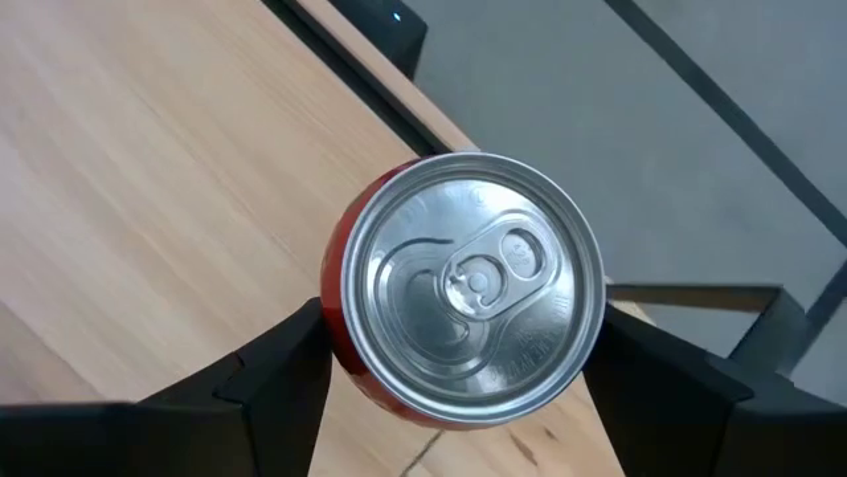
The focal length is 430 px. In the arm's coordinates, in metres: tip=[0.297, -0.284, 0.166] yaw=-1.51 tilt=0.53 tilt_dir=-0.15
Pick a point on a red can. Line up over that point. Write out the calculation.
Red can: at (462, 290)
Going straight down, the gripper lands at: (462, 314)
Offset right in the picture ~ -0.004 m
Offset up in the picture ~ 0.005 m
Picture right, in the arm's axes = (cos(yaw), sin(yaw)) = (cos(-1.51), sin(-1.51)) = (0.061, -0.998)
Picture up, in the arm's axes = (-sin(yaw), cos(yaw)) = (0.998, 0.061)
Move = offset right * picture right + offset up * picture up = -0.004 * (0.061, -0.998) + 0.005 * (0.998, 0.061) = (0.005, 0.004) m
Goal = tip + move = (0.297, -0.284) + (0.005, 0.004) = (0.302, -0.280) m
Distance to move = sqrt(0.005**2 + 0.004**2) = 0.006 m
Lined up before the move (within 0.02 m)? 0.006 < 0.02, so yes
